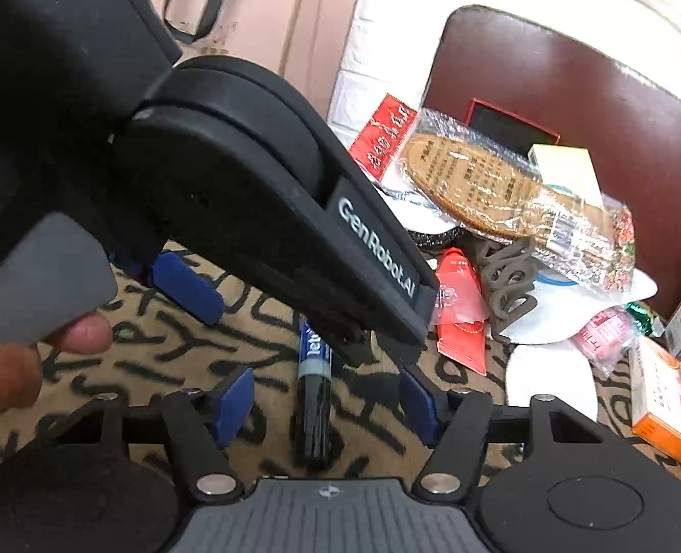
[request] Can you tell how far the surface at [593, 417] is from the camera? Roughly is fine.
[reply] ~0.19 meters
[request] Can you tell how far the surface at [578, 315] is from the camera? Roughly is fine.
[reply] ~0.25 meters
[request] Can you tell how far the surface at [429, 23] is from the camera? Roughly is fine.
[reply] ~0.37 meters
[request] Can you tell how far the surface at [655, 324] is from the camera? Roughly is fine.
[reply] ~0.29 meters
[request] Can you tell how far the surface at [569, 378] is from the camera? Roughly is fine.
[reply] ~0.22 meters
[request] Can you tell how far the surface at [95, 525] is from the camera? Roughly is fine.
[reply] ~0.04 meters
